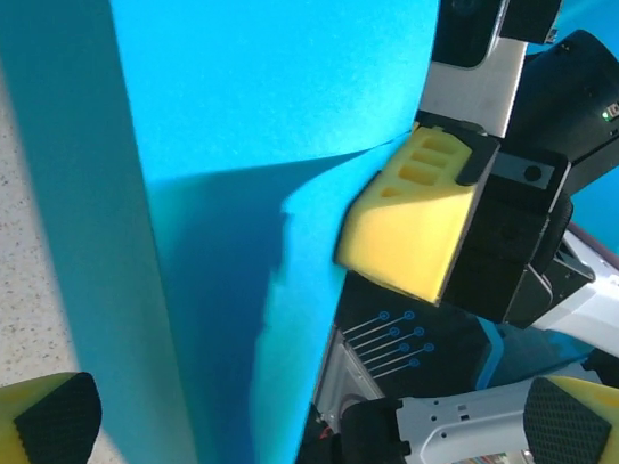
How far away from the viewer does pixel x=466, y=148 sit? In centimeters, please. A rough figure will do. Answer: It's about 14 centimeters away.
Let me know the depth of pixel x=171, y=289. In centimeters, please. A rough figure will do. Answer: Looks like 7 centimeters.
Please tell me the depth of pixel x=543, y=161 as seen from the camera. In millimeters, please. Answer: Looks like 166 millimeters.
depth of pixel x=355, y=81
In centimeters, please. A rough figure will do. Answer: I'd say 10 centimeters.
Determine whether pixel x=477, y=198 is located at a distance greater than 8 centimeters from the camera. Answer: Yes.
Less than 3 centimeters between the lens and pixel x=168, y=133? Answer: No.
